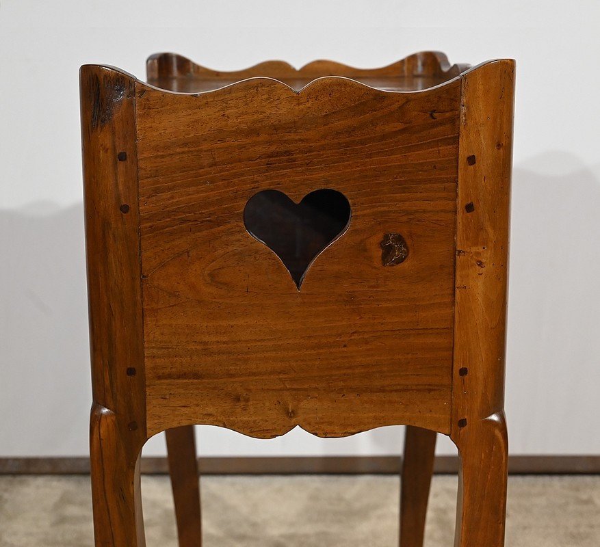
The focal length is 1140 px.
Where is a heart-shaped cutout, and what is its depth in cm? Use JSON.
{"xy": [297, 225], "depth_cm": 81.9}
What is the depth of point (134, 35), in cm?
100.1
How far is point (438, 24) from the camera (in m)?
0.998
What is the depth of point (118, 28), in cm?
100.0
